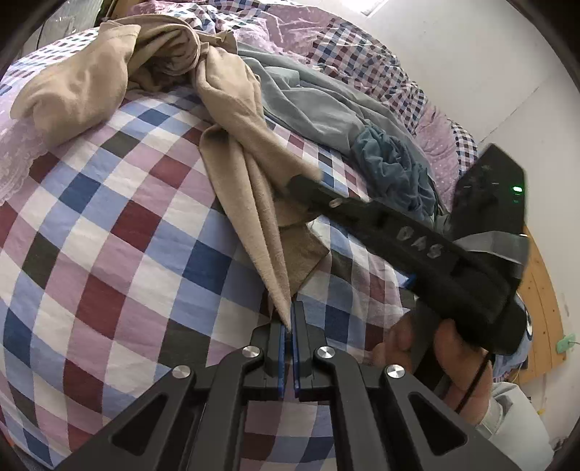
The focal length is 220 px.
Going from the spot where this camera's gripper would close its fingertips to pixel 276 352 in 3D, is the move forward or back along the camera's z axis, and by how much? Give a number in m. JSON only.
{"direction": "back", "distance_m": 0.048}

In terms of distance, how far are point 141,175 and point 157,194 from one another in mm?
20

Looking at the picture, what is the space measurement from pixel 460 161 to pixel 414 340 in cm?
94.8

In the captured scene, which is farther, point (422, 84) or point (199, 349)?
point (422, 84)

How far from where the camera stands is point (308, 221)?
16.6 cm

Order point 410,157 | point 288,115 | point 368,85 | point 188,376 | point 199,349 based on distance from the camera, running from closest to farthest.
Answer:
1. point 188,376
2. point 199,349
3. point 288,115
4. point 410,157
5. point 368,85

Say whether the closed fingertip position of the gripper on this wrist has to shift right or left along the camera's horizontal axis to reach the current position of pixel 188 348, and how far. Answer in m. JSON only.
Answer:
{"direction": "left", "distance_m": 0.050}

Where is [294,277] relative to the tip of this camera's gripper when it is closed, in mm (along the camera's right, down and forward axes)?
(7, -17, 21)

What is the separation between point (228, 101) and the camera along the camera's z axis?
0.15m

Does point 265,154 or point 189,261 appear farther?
point 265,154

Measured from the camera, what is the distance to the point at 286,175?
156 mm

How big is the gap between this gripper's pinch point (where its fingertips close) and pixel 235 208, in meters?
0.07

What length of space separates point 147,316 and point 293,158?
138 mm

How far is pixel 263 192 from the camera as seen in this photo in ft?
0.47

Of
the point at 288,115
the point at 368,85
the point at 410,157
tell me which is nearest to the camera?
the point at 288,115

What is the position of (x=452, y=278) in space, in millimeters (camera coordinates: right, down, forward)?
(73, 12, 78)

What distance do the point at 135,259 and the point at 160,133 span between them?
108 mm

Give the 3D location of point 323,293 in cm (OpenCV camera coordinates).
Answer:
(2.8, 3.1, 16.2)

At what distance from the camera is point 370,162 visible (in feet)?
1.06

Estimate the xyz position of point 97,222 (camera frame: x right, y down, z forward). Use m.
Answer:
(-0.106, -0.016, 0.092)

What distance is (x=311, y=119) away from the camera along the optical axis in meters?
0.32

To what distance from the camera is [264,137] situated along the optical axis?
14.9 cm

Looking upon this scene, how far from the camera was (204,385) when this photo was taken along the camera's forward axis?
0.212 ft

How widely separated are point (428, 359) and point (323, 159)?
28.6 cm

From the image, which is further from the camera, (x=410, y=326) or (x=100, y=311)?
(x=410, y=326)

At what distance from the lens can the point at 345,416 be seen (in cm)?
4.8

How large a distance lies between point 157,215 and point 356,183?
29.4 centimetres
